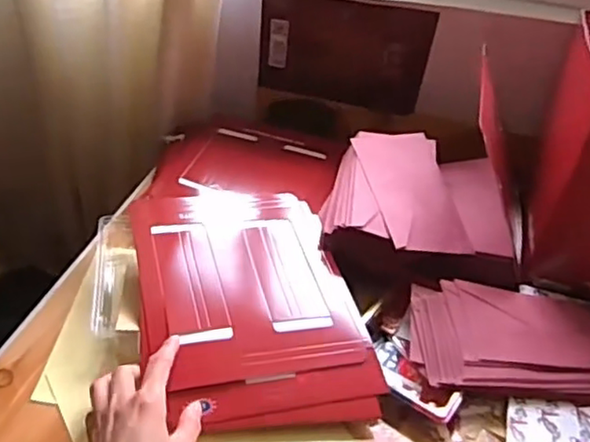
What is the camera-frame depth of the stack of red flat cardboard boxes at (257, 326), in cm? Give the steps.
Edge pixels: (141, 360), (378, 360)
True size across the line of sight ≈ 23.9 cm
Apparent size = 378 - 141 = 237 px
Focal length ≈ 630 px
Depth = focal length · true size / apparent size = 630 · 23.9 / 237 = 63.5 cm
